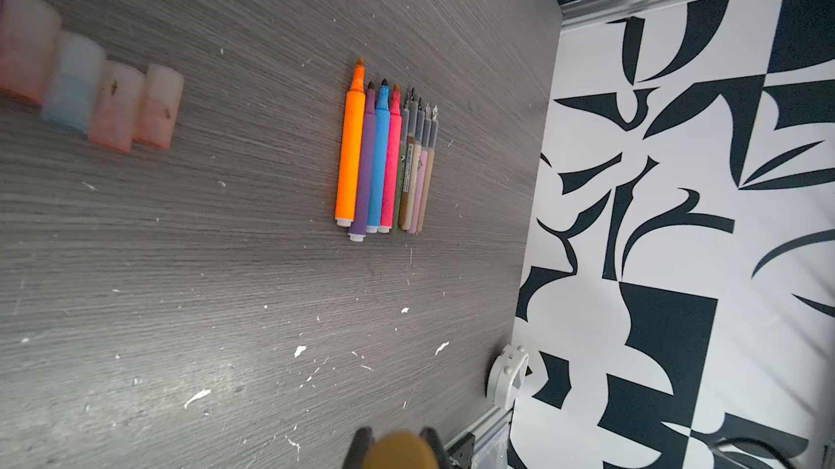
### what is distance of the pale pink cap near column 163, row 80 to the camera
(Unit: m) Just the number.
0.164

